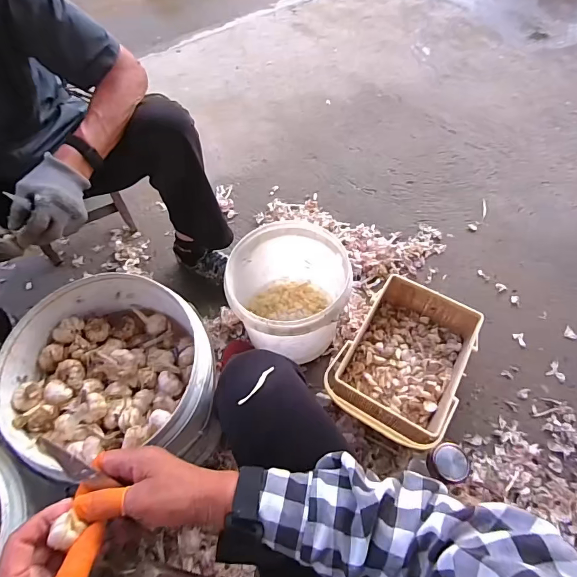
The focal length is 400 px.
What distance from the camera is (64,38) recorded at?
2.039 feet

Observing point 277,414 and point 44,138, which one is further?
point 44,138

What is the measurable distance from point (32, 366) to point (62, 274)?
20.14 inches

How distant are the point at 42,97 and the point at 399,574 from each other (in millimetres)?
921

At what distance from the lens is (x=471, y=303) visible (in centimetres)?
101.8

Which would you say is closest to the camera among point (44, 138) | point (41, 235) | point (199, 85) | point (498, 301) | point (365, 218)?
point (41, 235)

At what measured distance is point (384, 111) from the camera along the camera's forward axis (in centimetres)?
141.3

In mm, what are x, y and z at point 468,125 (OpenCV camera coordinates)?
(621, -565, 1373)

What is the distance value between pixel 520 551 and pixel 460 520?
0.152 ft

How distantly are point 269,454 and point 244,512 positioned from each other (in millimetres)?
62

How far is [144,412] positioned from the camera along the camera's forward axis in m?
0.621

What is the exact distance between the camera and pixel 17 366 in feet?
1.985

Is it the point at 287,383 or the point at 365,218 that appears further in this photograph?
the point at 365,218

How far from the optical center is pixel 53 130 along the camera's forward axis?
0.776 metres

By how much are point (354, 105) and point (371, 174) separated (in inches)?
13.68

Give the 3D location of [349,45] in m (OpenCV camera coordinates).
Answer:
(0.256, -1.017, 1.663)

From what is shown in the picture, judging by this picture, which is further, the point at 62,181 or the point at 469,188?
the point at 469,188

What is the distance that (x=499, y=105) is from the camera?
4.695 ft

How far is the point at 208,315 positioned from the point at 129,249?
0.311 meters

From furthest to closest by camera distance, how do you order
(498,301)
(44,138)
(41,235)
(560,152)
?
(560,152)
(498,301)
(44,138)
(41,235)

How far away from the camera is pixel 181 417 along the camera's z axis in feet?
1.786

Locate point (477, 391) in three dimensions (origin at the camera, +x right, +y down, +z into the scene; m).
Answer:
(0.425, 0.232, 0.894)

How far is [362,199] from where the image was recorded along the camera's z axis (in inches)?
47.36
